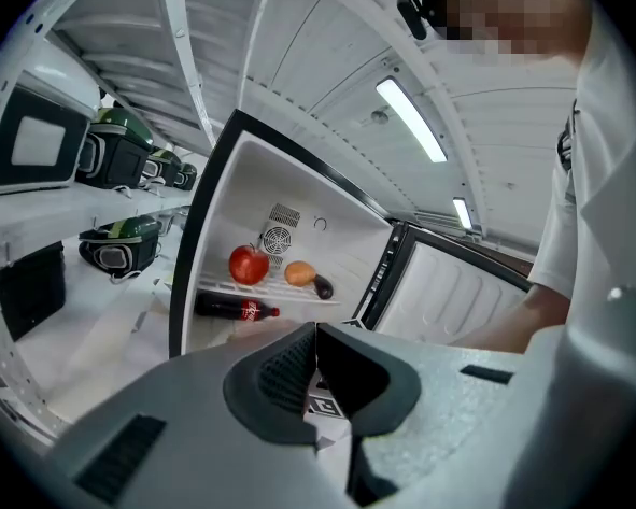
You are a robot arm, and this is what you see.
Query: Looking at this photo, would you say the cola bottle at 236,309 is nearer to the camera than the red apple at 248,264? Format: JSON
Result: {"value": false}
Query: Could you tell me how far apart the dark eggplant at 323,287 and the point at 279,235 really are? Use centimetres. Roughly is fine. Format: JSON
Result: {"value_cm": 19}
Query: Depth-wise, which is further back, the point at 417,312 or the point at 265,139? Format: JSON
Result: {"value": "point at 417,312"}
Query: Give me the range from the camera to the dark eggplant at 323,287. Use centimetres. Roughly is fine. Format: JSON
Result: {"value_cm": 40}
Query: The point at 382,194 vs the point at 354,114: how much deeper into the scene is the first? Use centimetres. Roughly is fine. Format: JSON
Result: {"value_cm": 228}
